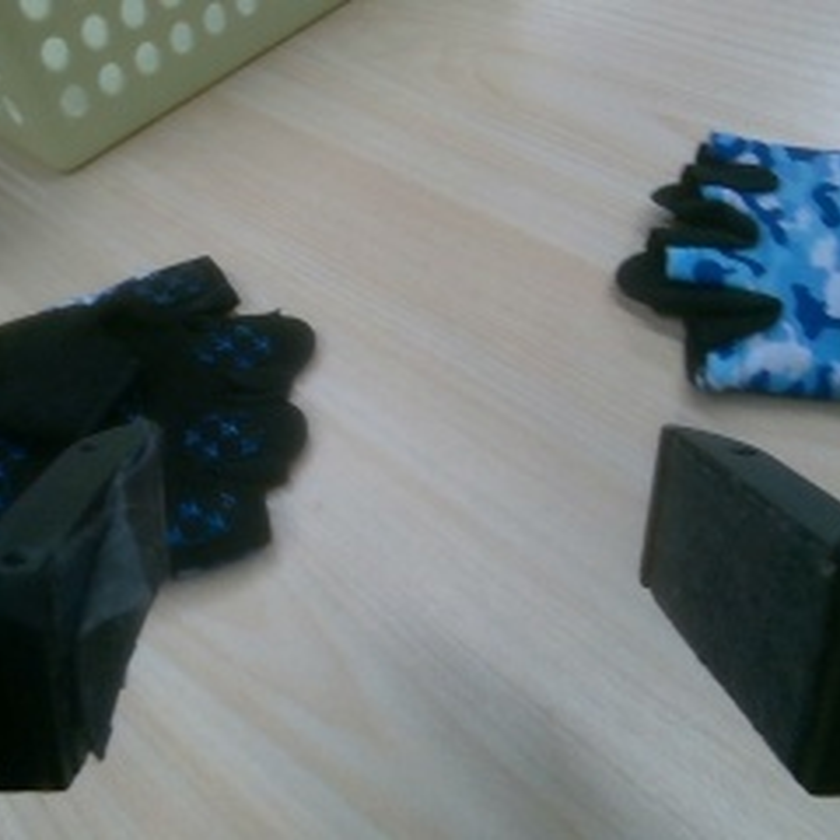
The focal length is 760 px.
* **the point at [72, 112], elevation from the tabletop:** 2.0 cm
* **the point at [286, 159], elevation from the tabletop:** 0.0 cm
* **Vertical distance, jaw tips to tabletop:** 5.1 cm
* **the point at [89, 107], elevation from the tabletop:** 1.9 cm
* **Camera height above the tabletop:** 14.6 cm
